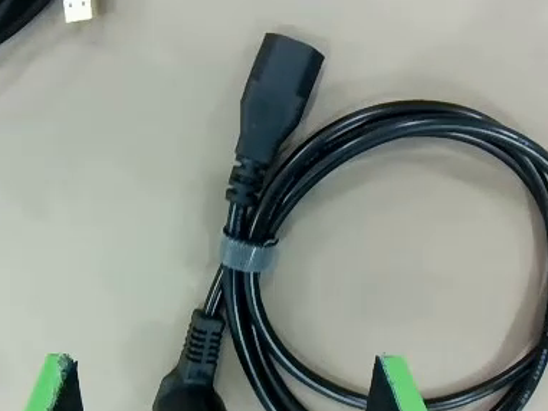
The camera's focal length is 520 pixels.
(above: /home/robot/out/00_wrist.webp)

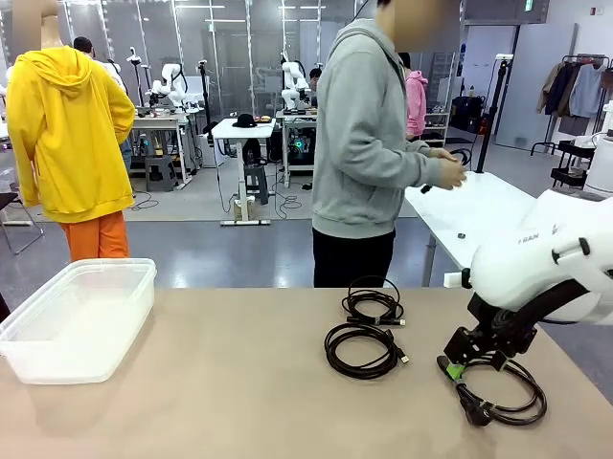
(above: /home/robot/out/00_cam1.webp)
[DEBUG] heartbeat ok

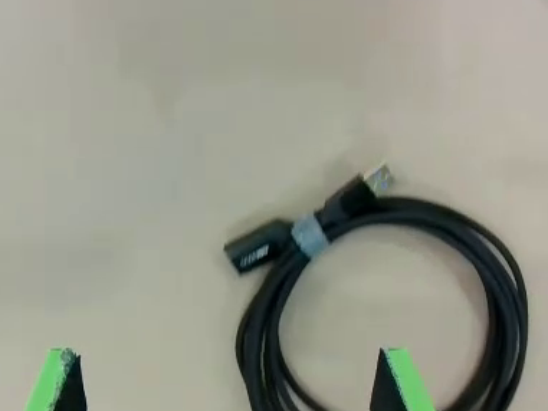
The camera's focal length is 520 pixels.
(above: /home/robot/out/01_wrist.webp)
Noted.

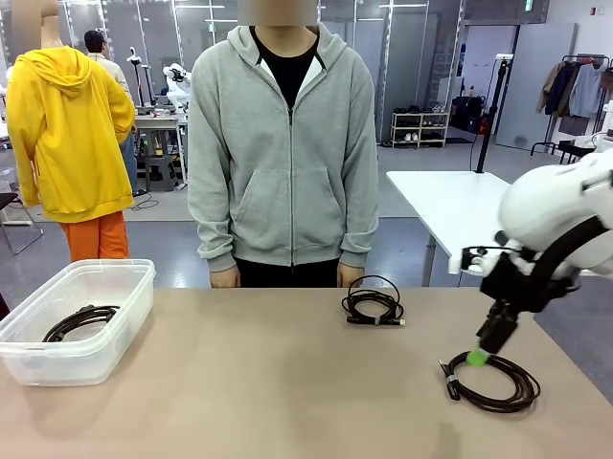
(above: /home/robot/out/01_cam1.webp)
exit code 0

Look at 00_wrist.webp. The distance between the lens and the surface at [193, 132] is 0.195 m.
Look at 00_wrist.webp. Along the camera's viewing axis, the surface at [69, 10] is 0.177 m out.
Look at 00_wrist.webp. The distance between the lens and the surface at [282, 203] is 0.187 m.
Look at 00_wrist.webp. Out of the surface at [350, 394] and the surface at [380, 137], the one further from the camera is the surface at [350, 394].
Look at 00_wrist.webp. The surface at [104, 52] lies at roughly 0.188 m from the camera.
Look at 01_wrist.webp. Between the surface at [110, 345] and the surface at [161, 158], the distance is 0.103 m.
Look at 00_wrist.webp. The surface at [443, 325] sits 0.211 m from the camera.
